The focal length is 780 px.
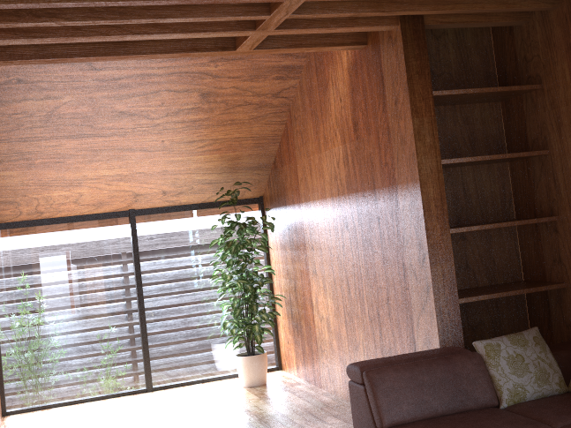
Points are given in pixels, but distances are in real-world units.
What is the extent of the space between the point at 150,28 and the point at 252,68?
182 centimetres

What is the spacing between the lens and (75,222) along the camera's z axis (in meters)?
6.58

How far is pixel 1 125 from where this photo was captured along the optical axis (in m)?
5.42

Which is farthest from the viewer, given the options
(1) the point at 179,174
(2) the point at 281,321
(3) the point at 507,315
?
(2) the point at 281,321

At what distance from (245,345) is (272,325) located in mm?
389

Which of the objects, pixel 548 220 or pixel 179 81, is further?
pixel 179 81

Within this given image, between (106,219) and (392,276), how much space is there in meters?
2.96

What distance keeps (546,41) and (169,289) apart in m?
3.81

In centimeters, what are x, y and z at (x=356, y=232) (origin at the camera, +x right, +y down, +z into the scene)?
(46, 12, 512)

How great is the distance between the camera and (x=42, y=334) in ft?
21.2

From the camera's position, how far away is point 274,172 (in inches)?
263

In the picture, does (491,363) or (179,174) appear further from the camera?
(179,174)

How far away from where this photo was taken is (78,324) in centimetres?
655

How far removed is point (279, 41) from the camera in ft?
14.7

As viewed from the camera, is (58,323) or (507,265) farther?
(58,323)

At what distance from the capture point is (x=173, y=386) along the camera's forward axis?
6753 mm

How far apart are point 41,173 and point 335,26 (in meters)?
2.91

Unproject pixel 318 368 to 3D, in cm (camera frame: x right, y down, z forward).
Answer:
(25, 119, 611)

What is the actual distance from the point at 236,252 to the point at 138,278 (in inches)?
38.5

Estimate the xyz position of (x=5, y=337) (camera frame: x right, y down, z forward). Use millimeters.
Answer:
(-2286, 1008, 6376)

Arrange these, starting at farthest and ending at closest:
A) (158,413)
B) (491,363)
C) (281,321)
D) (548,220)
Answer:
(281,321), (158,413), (548,220), (491,363)

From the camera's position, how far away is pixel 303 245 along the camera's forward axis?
615 cm

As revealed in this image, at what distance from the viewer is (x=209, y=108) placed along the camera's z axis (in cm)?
585
